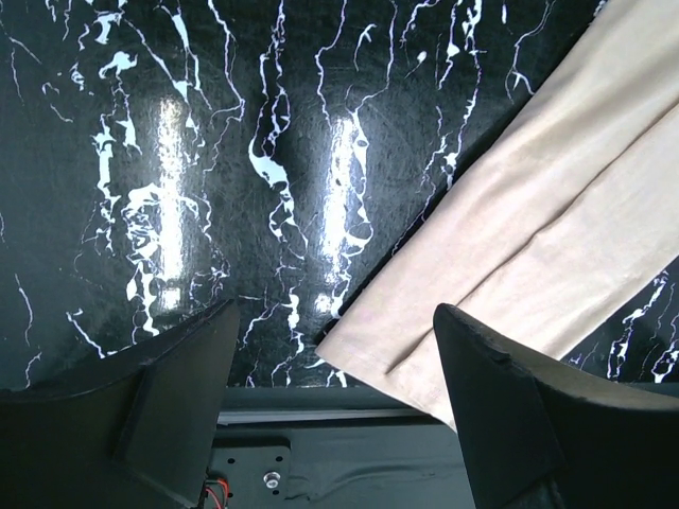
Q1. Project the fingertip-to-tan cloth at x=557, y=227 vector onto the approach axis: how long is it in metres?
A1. About 0.15 m along the axis.

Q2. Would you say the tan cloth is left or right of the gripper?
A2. Right, judging by the image.

